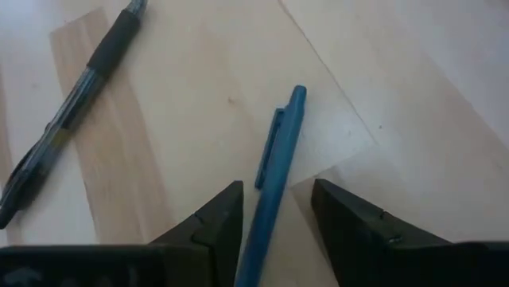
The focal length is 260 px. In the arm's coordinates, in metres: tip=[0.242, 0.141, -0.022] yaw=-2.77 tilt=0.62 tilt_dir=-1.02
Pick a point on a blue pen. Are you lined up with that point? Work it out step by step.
Blue pen: at (273, 175)
Where the gripper would land, going straight down: (280, 189)
Error right in the image ~ -0.003 m
Error up in the image ~ 0.004 m
Image right, in the arm's axes = (cos(yaw), sin(yaw)) = (cos(-2.77), sin(-2.77)) = (-0.932, -0.363)
Image up, in the arm's axes = (-sin(yaw), cos(yaw)) = (0.363, -0.932)
Move = error right * image right + error up * image up = -0.003 * (-0.932, -0.363) + 0.004 * (0.363, -0.932) = (0.004, -0.003) m
Goal = tip + move = (0.242, 0.141) + (0.004, -0.003) = (0.246, 0.138) m
Distance to move = sqrt(0.004**2 + (-0.003)**2) = 0.005 m
Lined up (within 0.02 m)? 0.005 < 0.02, so yes
